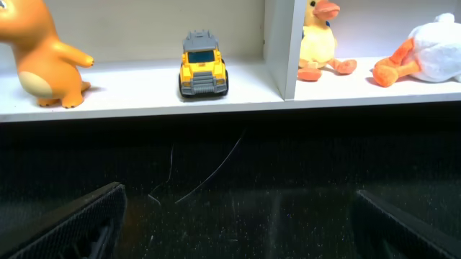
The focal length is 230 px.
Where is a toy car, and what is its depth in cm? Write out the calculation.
Pixel: (204, 78)
Endpoints: (182, 64), (223, 62)
Size in the image = √((223 - 182)² + (64 - 62)²) = 41 px
Physical size ≈ 5.1 cm
Distance = focal length × physical size / size in the image = 230 × 5.1 / 41 = 28.6 cm
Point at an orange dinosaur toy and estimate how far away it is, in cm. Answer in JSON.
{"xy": [48, 60], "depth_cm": 26.5}
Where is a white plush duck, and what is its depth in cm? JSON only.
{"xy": [426, 58], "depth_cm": 29.8}
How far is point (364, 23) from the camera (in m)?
0.38
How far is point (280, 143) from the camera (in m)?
0.37
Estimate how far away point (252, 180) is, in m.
0.31
